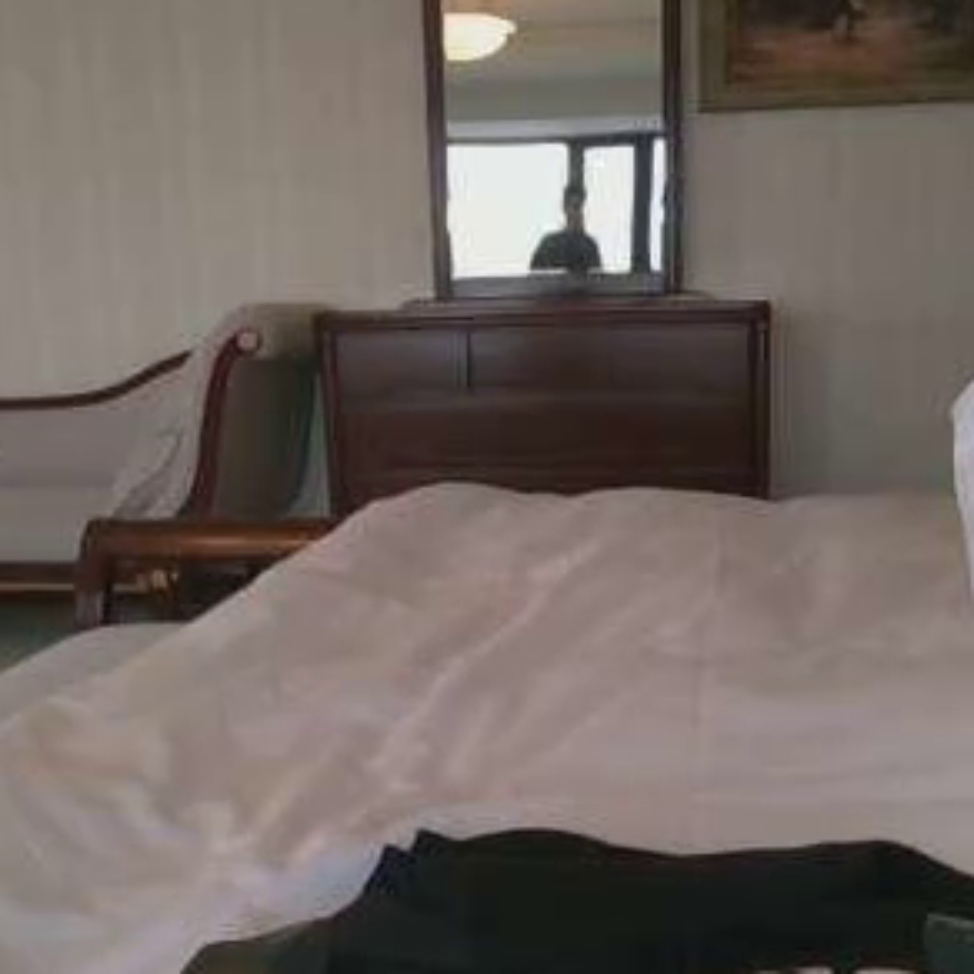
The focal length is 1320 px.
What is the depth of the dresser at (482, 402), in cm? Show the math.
Actual size ~ 112.5 cm
Opposite edges: (324, 409), (768, 391)
Size in the image = sqrt((768 - 324)**2 + (409 - 391)**2) = 444 px
Depth = focal length * actual size / size in the image = 1320 * 112.5 / 444 = 334.5 cm
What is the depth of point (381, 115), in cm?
361.0
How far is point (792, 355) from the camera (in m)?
3.649
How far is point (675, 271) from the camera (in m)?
3.600
